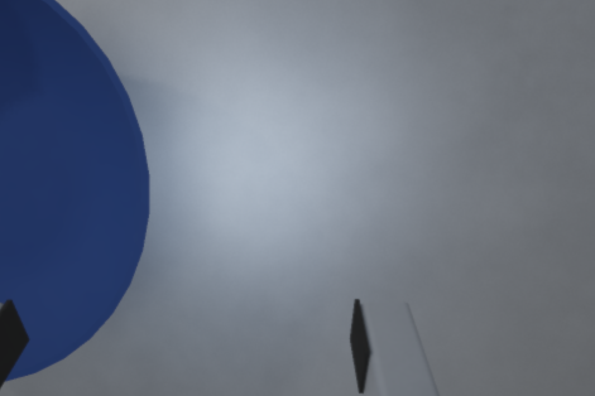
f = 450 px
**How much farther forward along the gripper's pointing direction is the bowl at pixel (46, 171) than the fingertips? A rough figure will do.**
11 centimeters

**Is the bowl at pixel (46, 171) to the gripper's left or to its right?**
Left

